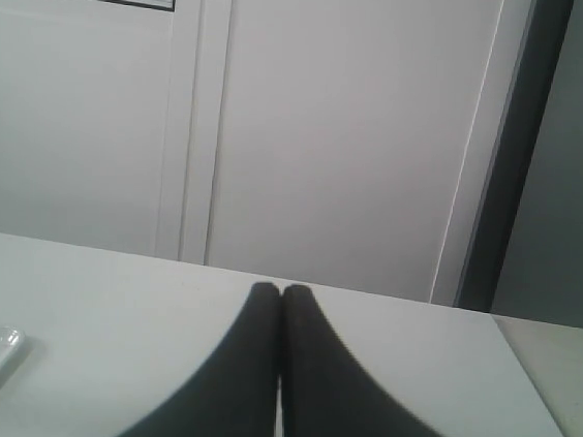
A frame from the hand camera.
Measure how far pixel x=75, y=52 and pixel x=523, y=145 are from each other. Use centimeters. 100.6 centimeters
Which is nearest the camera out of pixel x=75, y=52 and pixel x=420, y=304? pixel x=420, y=304
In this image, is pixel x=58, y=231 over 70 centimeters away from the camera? yes
